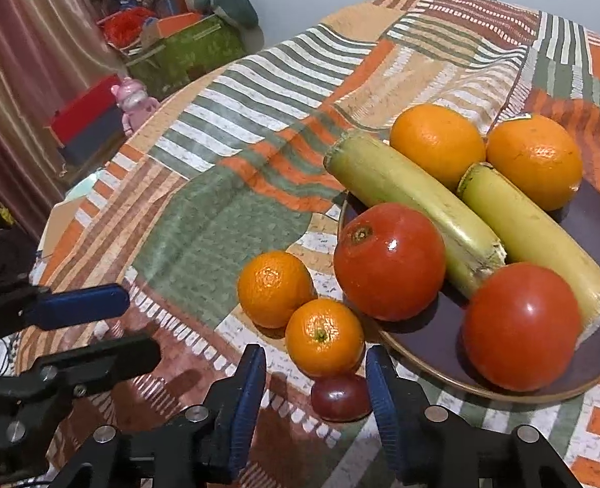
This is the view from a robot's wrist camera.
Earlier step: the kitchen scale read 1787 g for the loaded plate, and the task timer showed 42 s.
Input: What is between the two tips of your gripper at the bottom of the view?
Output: A small, dark red oval fruit
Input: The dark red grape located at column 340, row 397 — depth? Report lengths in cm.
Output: 11.3 centimeters
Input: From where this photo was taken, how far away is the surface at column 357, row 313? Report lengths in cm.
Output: 14.9 centimeters
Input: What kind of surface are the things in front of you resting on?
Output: They are on a surface covered with a multicolored, striped, patchwork-patterned cloth.
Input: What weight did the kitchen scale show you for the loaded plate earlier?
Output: 1787 g
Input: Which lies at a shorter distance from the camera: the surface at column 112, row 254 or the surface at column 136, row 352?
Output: the surface at column 136, row 352
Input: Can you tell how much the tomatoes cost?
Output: No, I can't tell the tomatoes' price from this photo.
